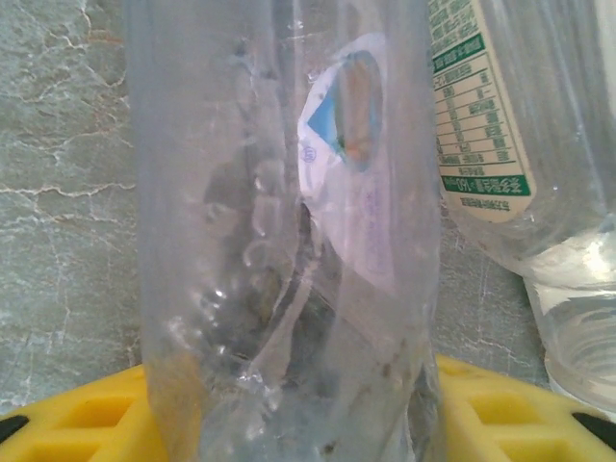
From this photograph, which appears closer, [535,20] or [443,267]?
[535,20]

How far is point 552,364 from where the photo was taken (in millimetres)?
113

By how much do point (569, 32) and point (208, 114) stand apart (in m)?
0.075

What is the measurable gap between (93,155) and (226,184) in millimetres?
35

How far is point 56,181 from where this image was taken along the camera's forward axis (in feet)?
0.301

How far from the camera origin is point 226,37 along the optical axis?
95mm

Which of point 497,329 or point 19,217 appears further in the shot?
point 497,329

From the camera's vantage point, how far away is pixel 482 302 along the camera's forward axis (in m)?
0.115

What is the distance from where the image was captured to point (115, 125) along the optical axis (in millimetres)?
94

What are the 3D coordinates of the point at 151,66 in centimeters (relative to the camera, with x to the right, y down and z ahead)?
(-3.8, -4.2, 9.5)

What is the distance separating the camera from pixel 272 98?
9.1 centimetres

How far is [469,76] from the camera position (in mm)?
73

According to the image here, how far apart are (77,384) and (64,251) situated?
1.31 inches

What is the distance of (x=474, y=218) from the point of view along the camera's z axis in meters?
0.094

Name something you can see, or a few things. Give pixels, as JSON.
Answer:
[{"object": "clear bottle", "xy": [289, 241]}]

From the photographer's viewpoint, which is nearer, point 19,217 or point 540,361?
point 19,217

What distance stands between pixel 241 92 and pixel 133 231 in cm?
4.4

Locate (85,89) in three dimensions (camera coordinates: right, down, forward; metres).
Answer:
(-0.054, -0.035, 0.093)
